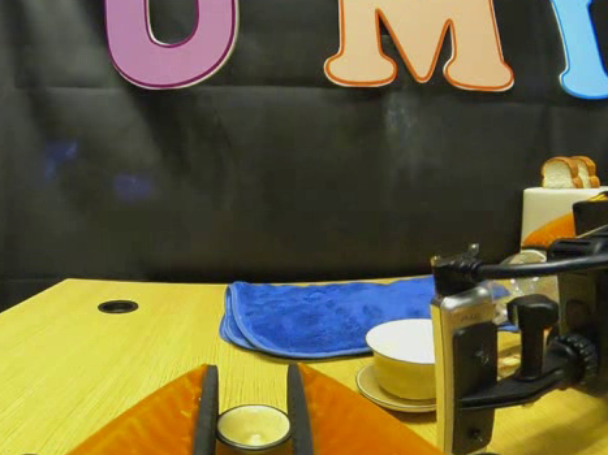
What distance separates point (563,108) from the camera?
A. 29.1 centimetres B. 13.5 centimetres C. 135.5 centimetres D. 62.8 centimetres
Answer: D
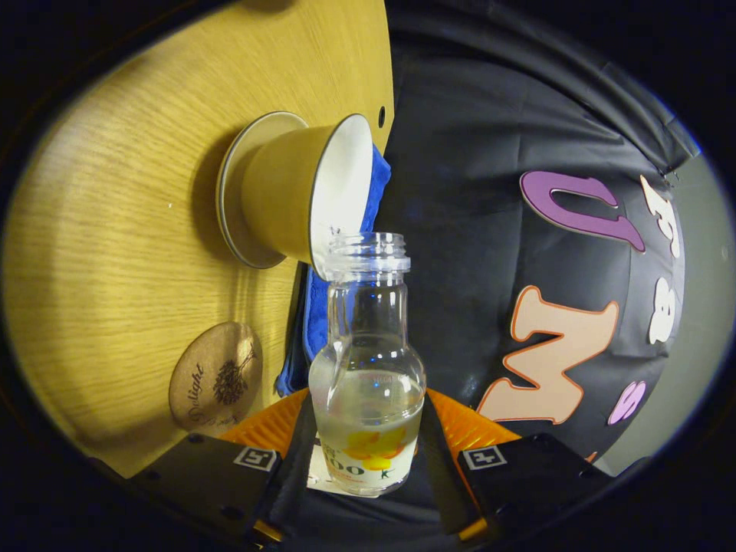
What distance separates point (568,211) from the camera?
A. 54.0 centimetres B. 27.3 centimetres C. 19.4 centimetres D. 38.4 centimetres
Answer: D
